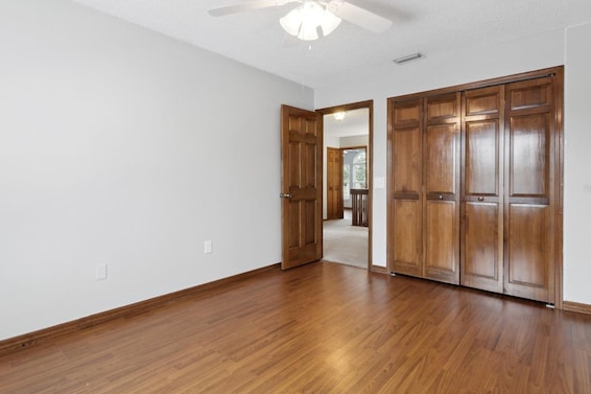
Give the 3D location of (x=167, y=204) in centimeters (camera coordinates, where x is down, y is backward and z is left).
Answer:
(7, -303, 125)

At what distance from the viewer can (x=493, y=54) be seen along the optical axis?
324cm

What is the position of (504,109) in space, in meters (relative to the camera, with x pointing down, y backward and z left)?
(-0.88, -3.20, -2.09)

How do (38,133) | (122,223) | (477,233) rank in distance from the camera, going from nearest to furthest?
(38,133) → (122,223) → (477,233)

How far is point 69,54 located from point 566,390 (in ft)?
12.9

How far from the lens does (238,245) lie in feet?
12.3

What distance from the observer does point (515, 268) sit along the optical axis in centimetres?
322

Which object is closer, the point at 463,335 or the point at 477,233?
the point at 463,335

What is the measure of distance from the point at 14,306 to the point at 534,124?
457 cm

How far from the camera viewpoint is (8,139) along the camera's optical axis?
6.95ft

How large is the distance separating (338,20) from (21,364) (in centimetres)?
310

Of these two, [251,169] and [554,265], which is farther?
[251,169]

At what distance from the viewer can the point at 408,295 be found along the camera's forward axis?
130 inches

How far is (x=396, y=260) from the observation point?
3991mm

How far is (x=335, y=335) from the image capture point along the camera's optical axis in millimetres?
2410

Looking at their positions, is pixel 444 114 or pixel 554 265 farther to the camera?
pixel 444 114

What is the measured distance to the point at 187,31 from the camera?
2.91 metres

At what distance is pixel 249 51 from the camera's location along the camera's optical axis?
337 cm

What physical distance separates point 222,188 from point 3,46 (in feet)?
6.89

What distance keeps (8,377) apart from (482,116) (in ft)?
14.4

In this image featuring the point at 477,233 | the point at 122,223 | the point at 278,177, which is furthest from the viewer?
the point at 278,177

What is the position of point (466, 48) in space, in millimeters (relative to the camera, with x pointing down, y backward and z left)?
(-1566, -3333, -1793)

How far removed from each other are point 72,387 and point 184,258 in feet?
4.85
